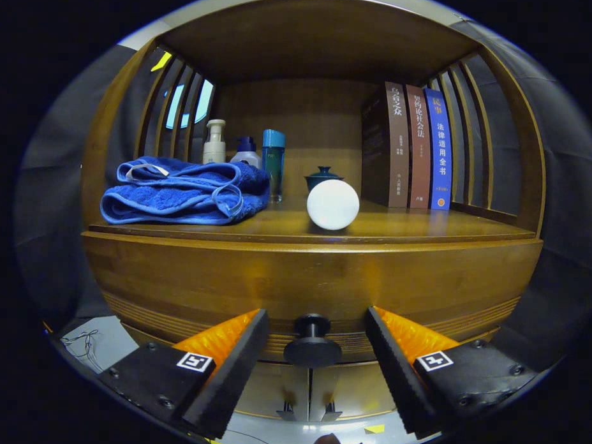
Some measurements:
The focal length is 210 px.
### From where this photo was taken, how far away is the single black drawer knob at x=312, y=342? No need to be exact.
About 4 in from the camera.

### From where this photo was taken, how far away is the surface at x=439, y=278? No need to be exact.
About 5 in from the camera.

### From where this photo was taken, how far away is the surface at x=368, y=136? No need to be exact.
About 15 in from the camera.

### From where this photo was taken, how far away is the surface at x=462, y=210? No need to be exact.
About 10 in from the camera.

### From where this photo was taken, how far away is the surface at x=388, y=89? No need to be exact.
About 10 in from the camera.

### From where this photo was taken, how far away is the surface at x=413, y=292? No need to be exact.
About 5 in from the camera.

